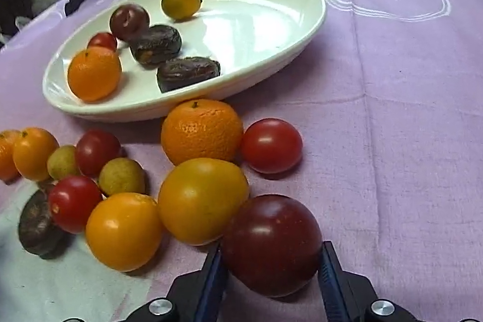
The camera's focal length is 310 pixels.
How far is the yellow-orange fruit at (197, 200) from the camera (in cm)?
13.1
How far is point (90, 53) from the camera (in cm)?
18.7
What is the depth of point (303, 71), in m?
0.213
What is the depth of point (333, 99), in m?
0.191
